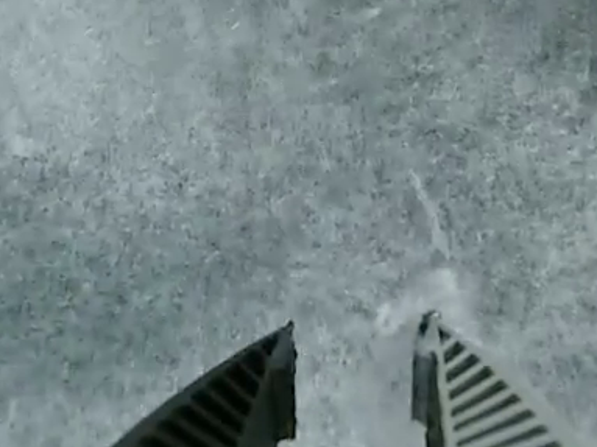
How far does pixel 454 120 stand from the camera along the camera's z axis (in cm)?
17.6

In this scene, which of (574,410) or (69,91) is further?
(69,91)

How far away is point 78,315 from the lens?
0.599 ft

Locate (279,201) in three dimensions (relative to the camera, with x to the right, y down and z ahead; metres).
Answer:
(-0.005, -0.006, 0.179)

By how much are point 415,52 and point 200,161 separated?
0.202 ft

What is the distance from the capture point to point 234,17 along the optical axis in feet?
0.615

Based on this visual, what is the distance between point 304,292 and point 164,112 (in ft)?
0.196

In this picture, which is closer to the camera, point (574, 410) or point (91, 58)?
point (574, 410)

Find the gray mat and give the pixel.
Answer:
(145, 103)

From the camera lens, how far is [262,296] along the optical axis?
177 mm

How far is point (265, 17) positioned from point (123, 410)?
10.7 cm

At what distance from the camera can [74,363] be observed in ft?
0.595

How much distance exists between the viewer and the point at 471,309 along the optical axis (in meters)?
0.169

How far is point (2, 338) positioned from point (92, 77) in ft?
0.236

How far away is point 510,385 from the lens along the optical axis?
107mm

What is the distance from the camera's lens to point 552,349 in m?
0.165

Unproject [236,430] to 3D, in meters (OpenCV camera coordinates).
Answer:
(-0.009, 0.031, 0.106)
